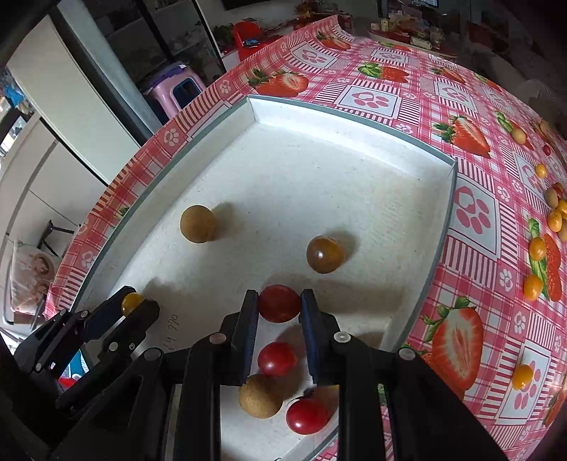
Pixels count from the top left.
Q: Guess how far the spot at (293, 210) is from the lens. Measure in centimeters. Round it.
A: 16 centimeters
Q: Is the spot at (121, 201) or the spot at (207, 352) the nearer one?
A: The spot at (207, 352)
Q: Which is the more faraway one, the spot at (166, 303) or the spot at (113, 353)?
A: The spot at (166, 303)
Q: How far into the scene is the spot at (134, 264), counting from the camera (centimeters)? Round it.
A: 17 centimeters
